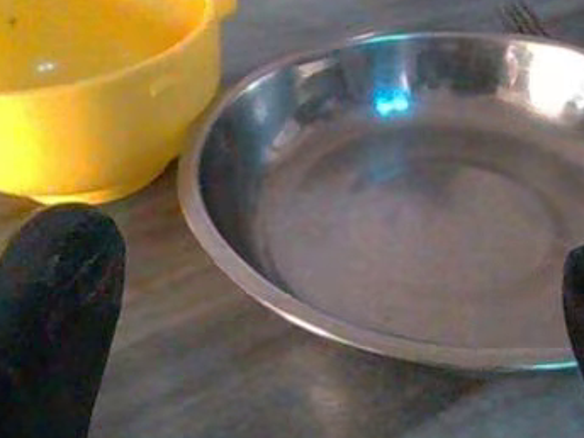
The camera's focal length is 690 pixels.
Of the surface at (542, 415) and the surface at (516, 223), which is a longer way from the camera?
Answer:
The surface at (516, 223).
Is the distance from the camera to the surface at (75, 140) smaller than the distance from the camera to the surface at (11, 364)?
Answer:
No.
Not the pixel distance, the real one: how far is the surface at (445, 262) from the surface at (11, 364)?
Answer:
156mm.
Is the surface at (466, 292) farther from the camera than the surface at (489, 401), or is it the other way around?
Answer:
The surface at (466, 292).
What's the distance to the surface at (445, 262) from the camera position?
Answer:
205mm.
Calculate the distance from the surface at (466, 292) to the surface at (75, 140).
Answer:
118mm.
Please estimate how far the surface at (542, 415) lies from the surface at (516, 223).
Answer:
71mm.
